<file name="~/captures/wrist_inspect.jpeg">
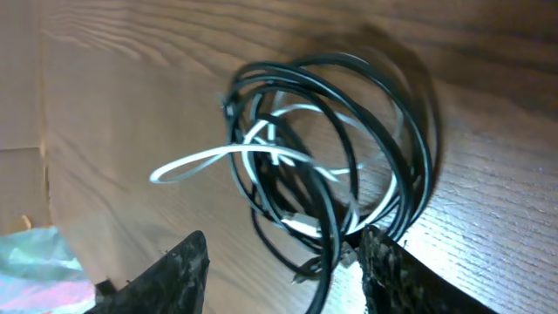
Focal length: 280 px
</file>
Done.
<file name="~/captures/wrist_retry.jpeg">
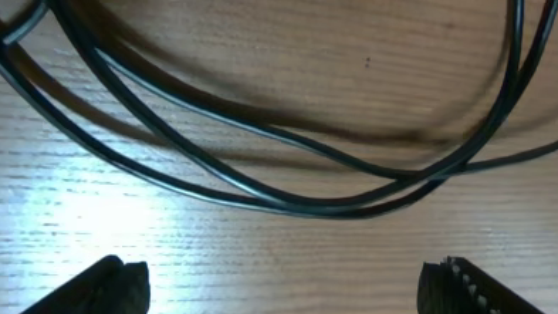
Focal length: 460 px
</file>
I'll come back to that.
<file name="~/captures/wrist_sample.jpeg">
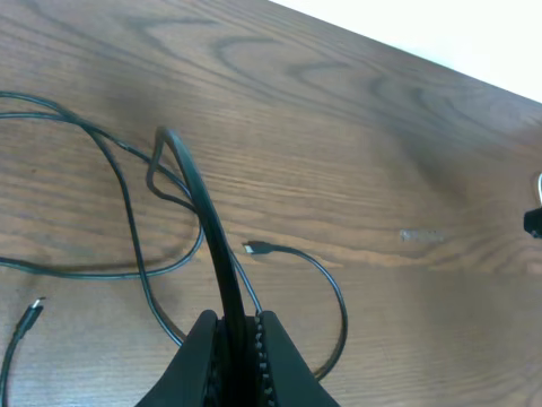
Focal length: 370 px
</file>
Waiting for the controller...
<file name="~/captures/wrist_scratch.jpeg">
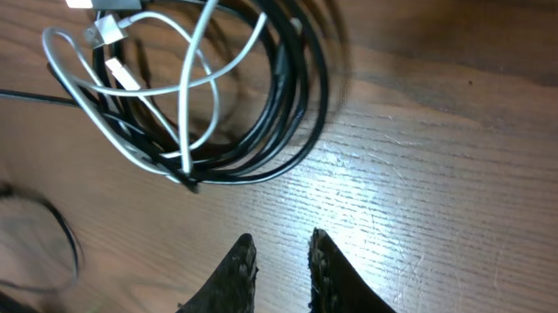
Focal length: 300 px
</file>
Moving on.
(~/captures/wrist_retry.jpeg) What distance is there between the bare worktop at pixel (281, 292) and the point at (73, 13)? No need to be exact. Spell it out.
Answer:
six inches
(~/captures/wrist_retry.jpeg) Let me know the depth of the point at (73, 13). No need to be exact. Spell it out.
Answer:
five inches
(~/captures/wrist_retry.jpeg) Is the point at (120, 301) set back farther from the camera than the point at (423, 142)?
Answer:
no
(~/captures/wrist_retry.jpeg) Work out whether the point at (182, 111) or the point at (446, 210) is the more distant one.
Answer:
the point at (446, 210)
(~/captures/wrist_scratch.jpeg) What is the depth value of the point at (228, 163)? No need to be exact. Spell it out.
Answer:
seven inches
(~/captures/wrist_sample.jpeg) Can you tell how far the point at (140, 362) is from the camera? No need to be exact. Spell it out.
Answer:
twelve inches
